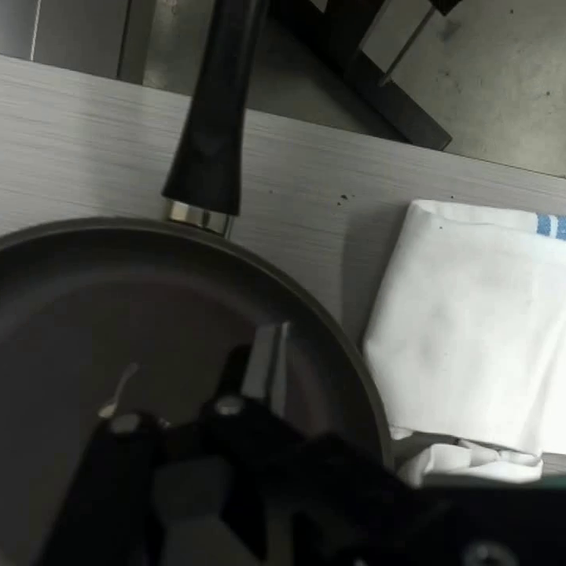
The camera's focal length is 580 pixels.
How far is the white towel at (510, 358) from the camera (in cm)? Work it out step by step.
Actual span ≈ 15.8 cm
Opposite edges: (496, 444), (534, 213)
Span in pixels = √((534 − 496)² + (444 − 213)²) = 234 px
Depth = focal length × actual span / span in pixels = 580 × 15.8 / 234 = 39.2 cm
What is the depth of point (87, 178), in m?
0.37
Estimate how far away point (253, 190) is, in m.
0.38
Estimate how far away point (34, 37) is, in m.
0.73
